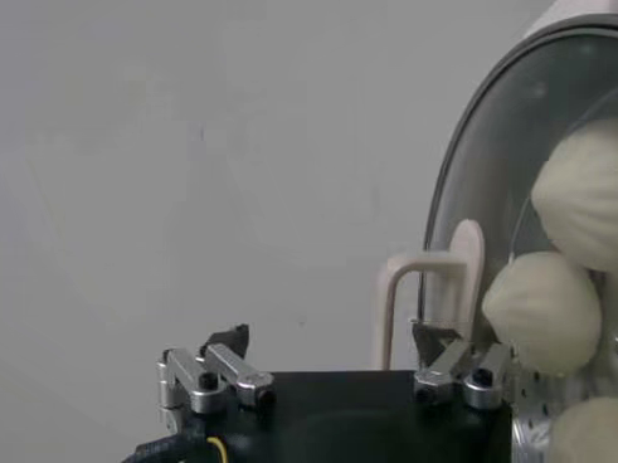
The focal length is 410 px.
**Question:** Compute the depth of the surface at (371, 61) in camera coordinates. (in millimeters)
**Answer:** 495 mm.

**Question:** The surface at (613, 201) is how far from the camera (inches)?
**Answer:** 7.2 in.

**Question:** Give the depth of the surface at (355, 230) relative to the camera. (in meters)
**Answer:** 0.506 m.

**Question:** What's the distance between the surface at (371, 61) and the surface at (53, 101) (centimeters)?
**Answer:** 39.1 cm.

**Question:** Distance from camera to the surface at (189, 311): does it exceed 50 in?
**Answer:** No.

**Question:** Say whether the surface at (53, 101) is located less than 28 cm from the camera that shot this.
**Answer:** No.

